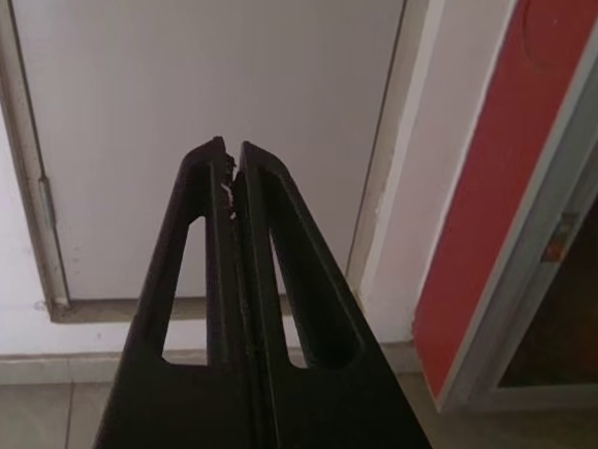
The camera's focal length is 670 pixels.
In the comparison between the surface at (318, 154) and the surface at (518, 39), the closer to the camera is the surface at (518, 39).
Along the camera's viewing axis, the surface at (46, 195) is 977 mm out.
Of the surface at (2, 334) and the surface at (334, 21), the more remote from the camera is the surface at (2, 334).
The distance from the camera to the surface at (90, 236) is 1054 mm.
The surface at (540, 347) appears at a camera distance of 1047 mm.
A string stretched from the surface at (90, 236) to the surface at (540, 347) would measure 694 mm.
